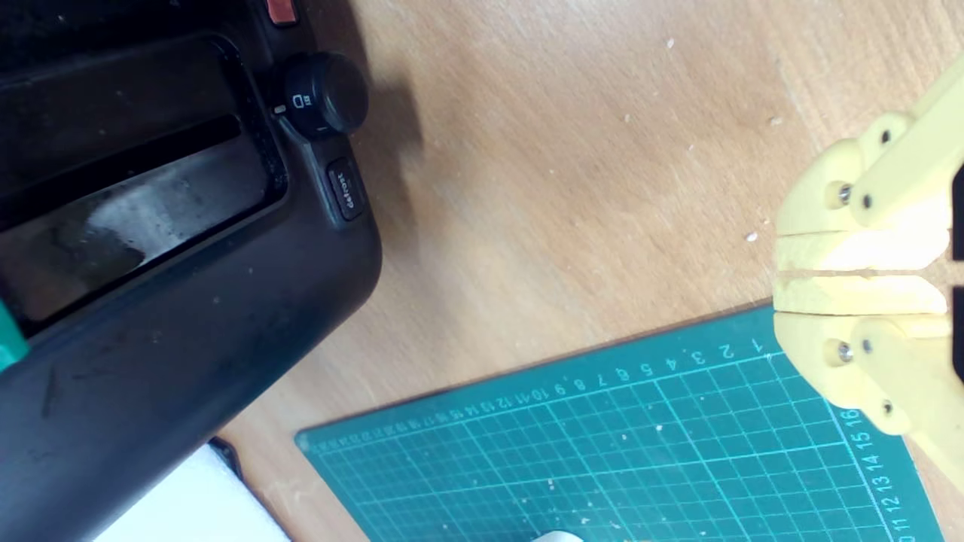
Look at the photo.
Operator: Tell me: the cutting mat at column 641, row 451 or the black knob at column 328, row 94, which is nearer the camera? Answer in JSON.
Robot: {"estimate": "black knob"}
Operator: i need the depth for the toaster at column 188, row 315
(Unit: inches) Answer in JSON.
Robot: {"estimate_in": 7.7}
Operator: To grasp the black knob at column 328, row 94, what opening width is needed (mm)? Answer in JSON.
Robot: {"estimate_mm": 37}
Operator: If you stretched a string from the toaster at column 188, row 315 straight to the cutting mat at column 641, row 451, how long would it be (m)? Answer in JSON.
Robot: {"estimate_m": 0.260}
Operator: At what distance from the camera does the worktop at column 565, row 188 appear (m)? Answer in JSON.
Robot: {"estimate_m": 0.277}
